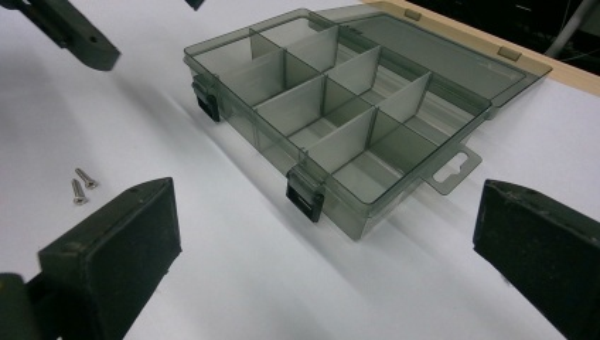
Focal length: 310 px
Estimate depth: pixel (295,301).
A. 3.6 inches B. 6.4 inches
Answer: B.
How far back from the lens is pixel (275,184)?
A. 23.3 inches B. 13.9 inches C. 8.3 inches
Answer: C.
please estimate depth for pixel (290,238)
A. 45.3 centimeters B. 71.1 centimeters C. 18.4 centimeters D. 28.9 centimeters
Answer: C.
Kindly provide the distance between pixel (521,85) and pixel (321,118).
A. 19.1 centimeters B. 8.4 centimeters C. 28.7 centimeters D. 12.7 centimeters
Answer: A.
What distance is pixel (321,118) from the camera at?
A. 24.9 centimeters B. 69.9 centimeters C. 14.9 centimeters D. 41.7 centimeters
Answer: A.
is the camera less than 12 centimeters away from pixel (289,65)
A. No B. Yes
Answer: A.
